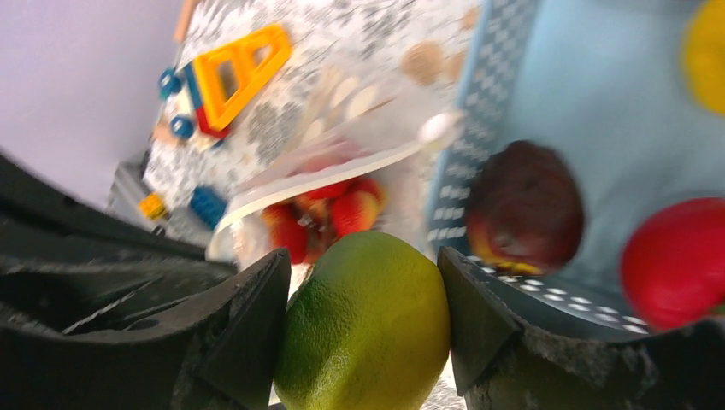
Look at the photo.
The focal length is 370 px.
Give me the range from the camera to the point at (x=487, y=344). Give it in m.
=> 0.090
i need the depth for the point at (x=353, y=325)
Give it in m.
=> 0.105
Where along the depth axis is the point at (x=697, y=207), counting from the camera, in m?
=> 0.197
